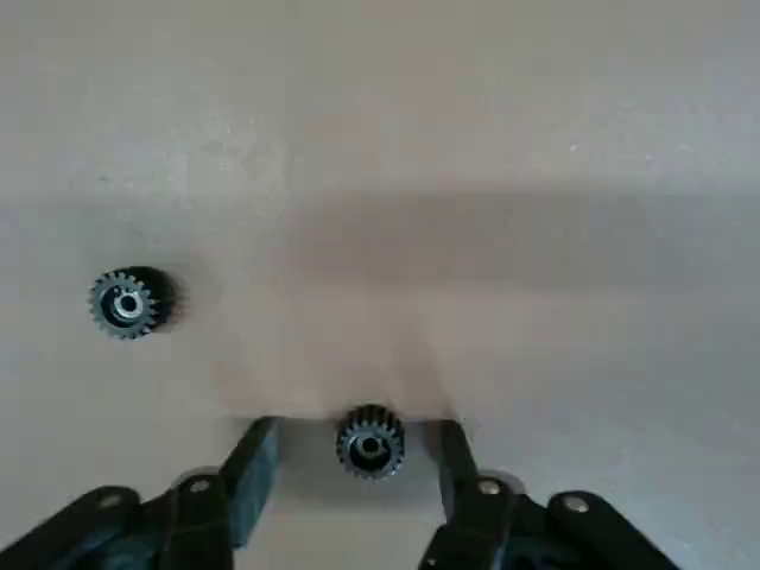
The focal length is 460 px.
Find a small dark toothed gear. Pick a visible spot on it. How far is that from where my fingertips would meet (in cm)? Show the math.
Where the fingertips would meet: at (357, 441), depth ≈ 15.6 cm
Small dark toothed gear: at (371, 434), depth ≈ 14.6 cm
Ahead = object depth - fingertip depth = 14.6 - 15.6 = -1.0 cm
Right of the fingertips ≈ 0.5 cm
Down from the fingertips ≈ -0.5 cm
Total distance = √(ahead² + right² + down²) = √((-1.0)² + 0.5² + (-0.5)²) = 1.2 cm
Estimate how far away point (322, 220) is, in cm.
14.3
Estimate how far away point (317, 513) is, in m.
0.162
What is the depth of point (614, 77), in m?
0.132
